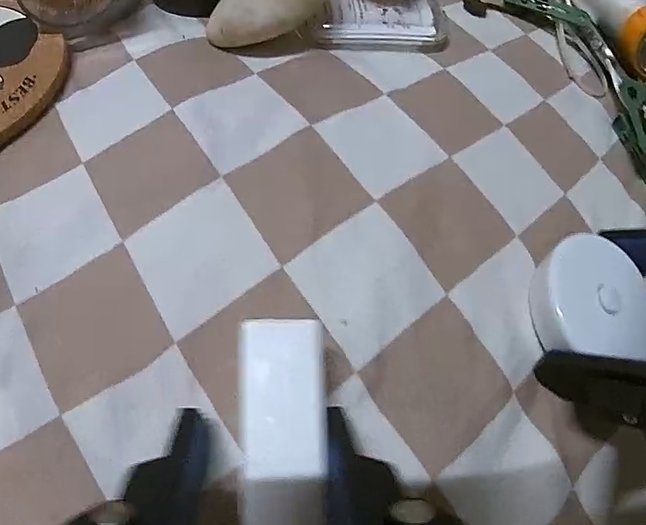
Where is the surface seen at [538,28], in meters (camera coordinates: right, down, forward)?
(0.129, -0.137, 0.234)

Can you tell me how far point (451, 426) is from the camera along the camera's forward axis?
0.420 ft

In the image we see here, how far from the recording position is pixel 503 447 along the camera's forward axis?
12.7 cm

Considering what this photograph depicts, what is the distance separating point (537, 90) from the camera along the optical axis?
0.667 ft

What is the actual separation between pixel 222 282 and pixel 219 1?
0.133 metres

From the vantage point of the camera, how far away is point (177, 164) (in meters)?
0.154

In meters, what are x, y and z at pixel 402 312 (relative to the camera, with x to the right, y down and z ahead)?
(0.024, 0.015, 0.141)

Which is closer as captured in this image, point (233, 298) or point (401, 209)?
point (233, 298)

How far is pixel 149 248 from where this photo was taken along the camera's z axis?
0.138 meters

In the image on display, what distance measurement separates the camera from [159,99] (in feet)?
0.546

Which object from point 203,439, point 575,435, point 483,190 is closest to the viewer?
point 203,439

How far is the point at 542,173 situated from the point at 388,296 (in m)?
0.091

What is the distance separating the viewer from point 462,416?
0.425ft

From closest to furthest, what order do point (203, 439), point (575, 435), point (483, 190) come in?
1. point (203, 439)
2. point (575, 435)
3. point (483, 190)

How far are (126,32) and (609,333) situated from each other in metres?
0.223

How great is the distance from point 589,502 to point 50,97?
0.242 metres

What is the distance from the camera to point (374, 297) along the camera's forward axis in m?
0.142

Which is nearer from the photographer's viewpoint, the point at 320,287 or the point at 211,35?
the point at 320,287

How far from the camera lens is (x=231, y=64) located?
0.180m

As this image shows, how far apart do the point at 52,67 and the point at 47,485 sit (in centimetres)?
15.6

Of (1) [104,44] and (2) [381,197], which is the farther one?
(1) [104,44]

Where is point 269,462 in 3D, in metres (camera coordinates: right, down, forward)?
(-0.011, 0.044, 0.099)

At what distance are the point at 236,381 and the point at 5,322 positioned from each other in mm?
74
